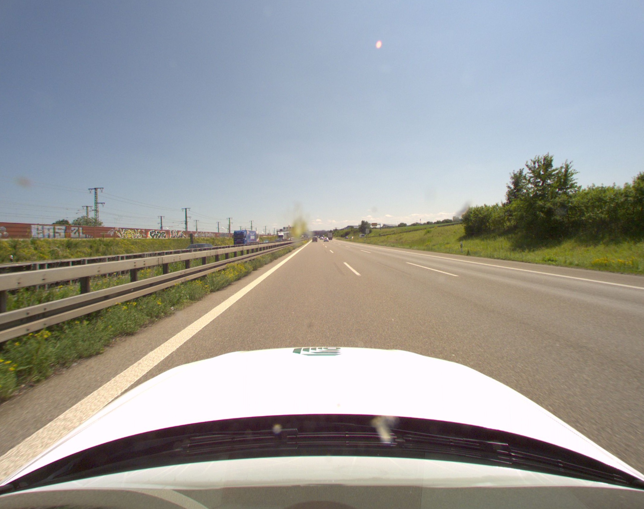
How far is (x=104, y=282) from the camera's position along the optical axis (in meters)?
6.64

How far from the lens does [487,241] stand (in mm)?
34016

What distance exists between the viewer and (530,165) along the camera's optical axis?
28.2m

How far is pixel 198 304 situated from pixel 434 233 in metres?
52.9

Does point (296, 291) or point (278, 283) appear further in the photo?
point (278, 283)

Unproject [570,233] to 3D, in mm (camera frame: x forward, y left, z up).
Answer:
(25404, -20937, 1757)

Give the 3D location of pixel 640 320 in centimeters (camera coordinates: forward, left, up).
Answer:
(541, -557, -112)

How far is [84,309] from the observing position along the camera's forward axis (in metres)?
4.31

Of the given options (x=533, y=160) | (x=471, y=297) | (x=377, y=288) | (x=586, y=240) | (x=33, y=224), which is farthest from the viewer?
(x=33, y=224)

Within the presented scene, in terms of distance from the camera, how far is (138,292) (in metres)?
5.72

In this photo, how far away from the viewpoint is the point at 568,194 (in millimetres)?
26173

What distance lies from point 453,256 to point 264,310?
20381 millimetres

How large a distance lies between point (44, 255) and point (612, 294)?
48.4 metres

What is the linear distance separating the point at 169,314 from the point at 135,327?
1147 millimetres

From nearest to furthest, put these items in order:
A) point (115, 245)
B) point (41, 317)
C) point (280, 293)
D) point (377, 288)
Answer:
1. point (41, 317)
2. point (280, 293)
3. point (377, 288)
4. point (115, 245)

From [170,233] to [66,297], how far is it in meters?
78.3

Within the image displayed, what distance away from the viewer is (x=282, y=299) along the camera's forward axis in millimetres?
7378

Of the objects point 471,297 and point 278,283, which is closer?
point 471,297

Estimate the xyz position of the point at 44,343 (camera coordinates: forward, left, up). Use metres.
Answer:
(3.28, 3.15, -0.99)

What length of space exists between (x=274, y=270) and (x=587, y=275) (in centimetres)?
1248

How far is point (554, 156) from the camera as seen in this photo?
27634 mm

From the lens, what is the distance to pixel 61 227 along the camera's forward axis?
42200mm

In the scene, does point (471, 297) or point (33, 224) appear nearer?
point (471, 297)
